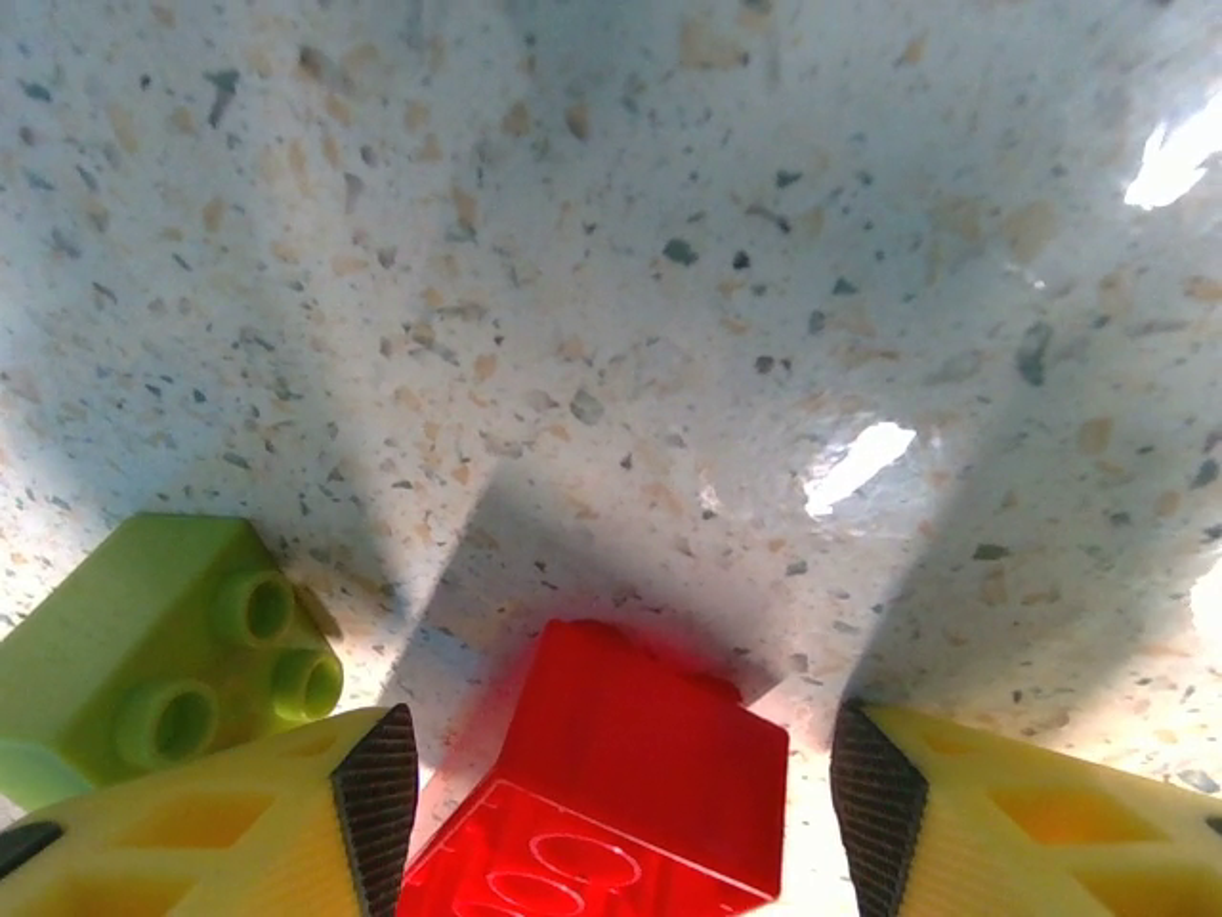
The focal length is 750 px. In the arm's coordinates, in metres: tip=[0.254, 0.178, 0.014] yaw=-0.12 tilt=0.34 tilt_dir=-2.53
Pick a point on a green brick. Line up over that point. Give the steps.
Green brick: at (176, 650)
Going straight down, the gripper lands at: (624, 743)
Gap right in the image ≈ -0.048 m
Gap up in the image ≈ 0.018 m
Image right, in the arm's axes = (cos(yaw), sin(yaw)) = (cos(-0.12), sin(-0.12)) = (0.993, -0.120)
Image up, in the arm's axes = (-sin(yaw), cos(yaw)) = (0.120, 0.993)
Move = gap right × image right + gap up × image up = -0.048 × (0.993, -0.120) + 0.018 × (0.120, 0.993) = (-0.046, 0.024) m
Target = tip + move = (0.254, 0.178) + (-0.046, 0.024) = (0.208, 0.202) m
Length of the move = √((-0.046)² + 0.024²) = 0.052 m
Already lined up (within 0.02 m)? 0.052 ≥ 0.02, so no
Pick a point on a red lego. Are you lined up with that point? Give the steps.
Red lego: at (631, 801)
Going straight down, the gripper lands at: (624, 743)
Gap right in the image ≈ 0.004 m
Gap up in the image ≈ 0.010 m (as if seen from straight overhead; perspective puts the point's pixel below the landing spot)
Image right, in the arm's axes = (cos(yaw), sin(yaw)) = (cos(-0.12), sin(-0.12)) = (0.993, -0.120)
Image up, in the arm's axes = (-sin(yaw), cos(yaw)) = (0.120, 0.993)
Move = gap right × image right + gap up × image up = 0.004 × (0.993, -0.120) + 0.010 × (0.120, 0.993) = (0.005, 0.009) m
Target = tip + move = (0.254, 0.178) + (0.005, 0.009) = (0.259, 0.187) m
Length of the move = √(0.005² + 0.009²) = 0.010 m
Lined up (within 0.02 m)? 0.010 < 0.02, so yes
